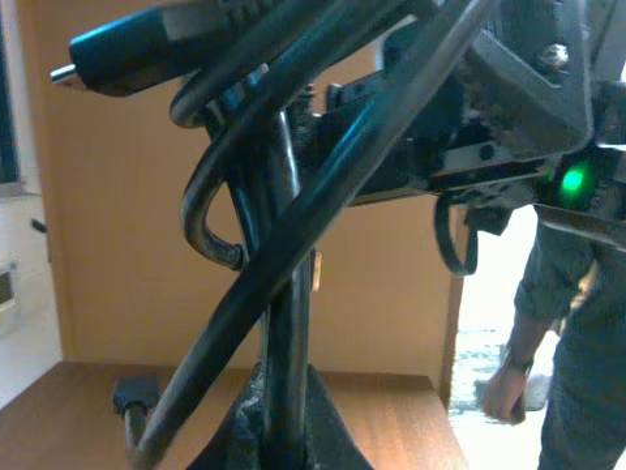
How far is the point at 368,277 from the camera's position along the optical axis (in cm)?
87.5

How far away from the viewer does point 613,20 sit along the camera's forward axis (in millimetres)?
227

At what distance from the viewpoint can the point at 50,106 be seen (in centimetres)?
82.0

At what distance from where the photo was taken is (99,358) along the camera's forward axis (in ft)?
3.054

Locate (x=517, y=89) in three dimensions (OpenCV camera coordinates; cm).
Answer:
(5.7, -4.1, 12.2)

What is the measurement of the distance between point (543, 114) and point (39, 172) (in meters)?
0.968

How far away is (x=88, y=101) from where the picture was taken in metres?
0.814

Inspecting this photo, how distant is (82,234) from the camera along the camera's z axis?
0.875 metres

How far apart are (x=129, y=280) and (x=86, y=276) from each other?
0.097m

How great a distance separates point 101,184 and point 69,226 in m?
0.119

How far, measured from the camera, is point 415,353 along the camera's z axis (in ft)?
2.951

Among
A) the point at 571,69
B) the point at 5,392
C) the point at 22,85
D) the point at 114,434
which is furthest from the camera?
the point at 22,85

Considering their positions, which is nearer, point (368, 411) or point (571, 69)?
point (571, 69)

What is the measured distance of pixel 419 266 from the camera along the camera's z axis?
86.9cm

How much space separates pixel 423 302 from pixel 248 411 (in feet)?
2.795

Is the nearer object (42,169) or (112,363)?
(42,169)

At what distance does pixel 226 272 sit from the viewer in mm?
873

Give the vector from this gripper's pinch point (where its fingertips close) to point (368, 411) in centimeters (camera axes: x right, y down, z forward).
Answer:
(10.5, 28.6, 67.3)

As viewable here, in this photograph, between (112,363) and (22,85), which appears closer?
(22,85)

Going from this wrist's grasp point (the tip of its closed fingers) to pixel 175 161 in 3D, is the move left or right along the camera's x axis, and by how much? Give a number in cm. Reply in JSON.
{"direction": "left", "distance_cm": 26.9}

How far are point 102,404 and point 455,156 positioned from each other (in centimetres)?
82.1

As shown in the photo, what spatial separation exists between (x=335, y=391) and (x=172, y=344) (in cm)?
37.0

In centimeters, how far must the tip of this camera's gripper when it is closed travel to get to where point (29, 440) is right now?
78.7

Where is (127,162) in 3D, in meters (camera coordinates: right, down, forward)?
(-0.376, -0.146, 0.838)

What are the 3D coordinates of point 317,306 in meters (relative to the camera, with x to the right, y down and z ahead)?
(0.009, 0.149, 0.889)

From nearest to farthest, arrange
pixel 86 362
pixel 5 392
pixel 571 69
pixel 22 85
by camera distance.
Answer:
pixel 571 69 → pixel 5 392 → pixel 22 85 → pixel 86 362

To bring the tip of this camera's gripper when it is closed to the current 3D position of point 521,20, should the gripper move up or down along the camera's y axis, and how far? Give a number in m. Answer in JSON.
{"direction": "up", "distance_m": 0.103}
